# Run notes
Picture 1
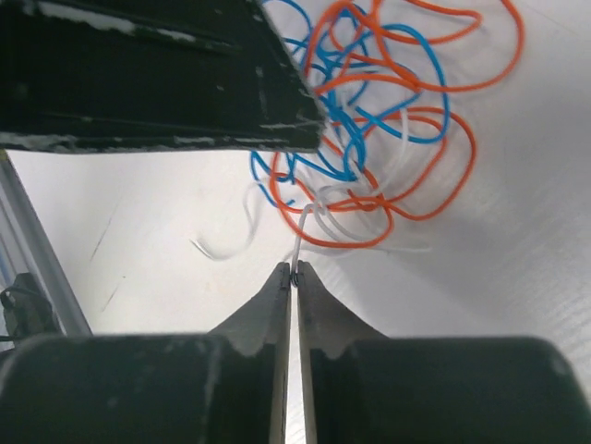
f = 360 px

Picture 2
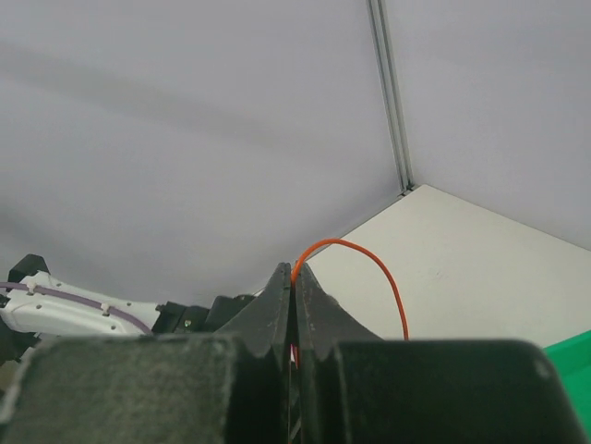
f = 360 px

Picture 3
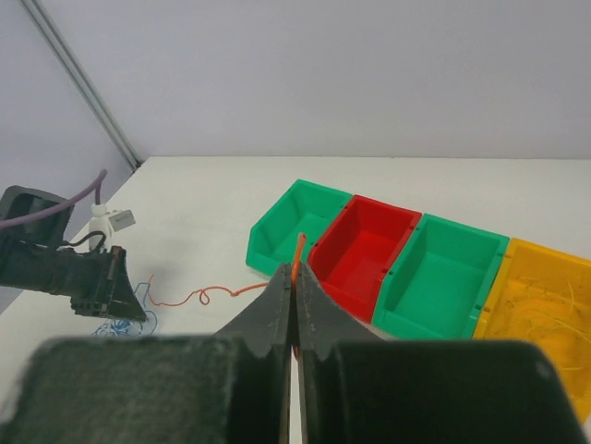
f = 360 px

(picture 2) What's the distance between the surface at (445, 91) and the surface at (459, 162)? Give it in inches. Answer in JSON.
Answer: {"estimate_in": 6.8}
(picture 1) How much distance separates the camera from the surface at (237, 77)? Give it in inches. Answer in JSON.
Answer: {"estimate_in": 3.4}
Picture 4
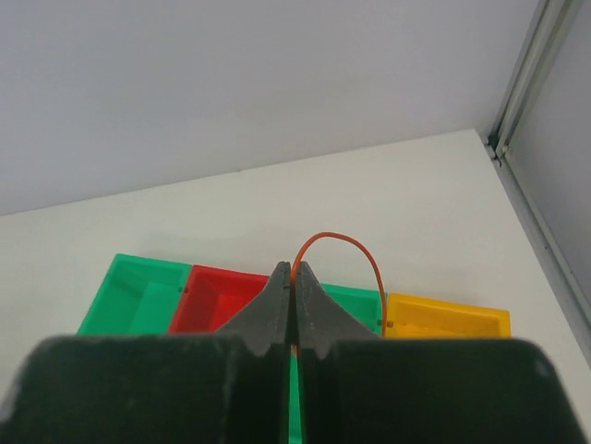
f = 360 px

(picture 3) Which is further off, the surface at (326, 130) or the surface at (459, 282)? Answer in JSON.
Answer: {"estimate": "surface at (326, 130)"}
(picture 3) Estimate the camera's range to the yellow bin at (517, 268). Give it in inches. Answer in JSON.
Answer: {"estimate_in": 19.3}
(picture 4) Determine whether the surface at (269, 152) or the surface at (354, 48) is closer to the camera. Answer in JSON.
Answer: {"estimate": "surface at (354, 48)"}
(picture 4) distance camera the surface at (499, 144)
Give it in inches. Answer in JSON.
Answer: {"estimate_in": 22.7}
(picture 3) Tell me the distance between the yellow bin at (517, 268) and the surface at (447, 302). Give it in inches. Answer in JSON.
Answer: {"estimate_in": 4.1}
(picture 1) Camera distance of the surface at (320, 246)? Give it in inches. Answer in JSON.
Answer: {"estimate_in": 6.7}
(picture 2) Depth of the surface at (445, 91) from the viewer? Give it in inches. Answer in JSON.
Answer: {"estimate_in": 30.5}
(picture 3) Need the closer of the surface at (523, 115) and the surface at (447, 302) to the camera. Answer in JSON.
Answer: {"estimate": "surface at (447, 302)"}
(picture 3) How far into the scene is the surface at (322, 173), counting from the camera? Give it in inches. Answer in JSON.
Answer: {"estimate_in": 31.3}
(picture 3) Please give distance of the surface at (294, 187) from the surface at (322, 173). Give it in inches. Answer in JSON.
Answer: {"estimate_in": 6.1}
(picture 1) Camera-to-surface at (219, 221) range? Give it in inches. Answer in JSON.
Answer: {"estimate_in": 8.2}
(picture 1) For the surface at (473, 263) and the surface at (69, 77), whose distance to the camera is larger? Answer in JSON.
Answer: {"estimate": "surface at (473, 263)"}
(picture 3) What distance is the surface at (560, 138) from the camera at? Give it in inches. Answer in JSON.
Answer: {"estimate_in": 25.2}
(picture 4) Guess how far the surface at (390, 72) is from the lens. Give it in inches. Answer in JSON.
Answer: {"estimate_in": 19.1}
